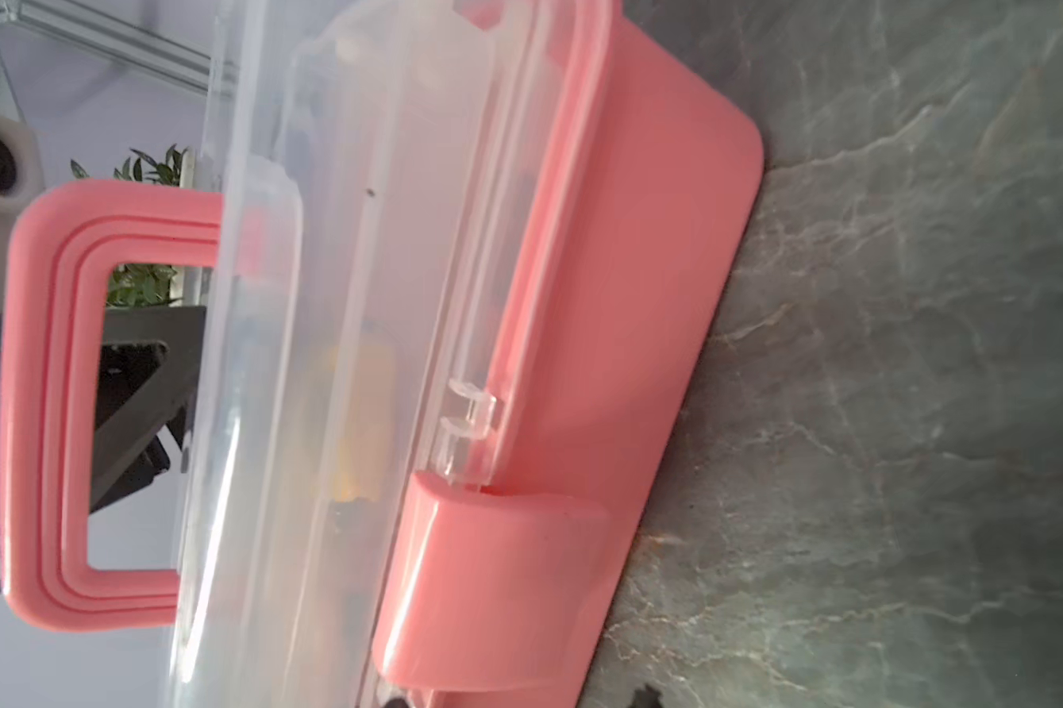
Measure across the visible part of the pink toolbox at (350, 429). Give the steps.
Real span ≈ 17.4 cm
Endpoints: (6, 308), (635, 529)
Span in the image = √((635 - 6)² + (529 - 308)²) = 667 px
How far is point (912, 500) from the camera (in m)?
0.113
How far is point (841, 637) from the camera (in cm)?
12.3
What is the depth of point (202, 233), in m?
0.140
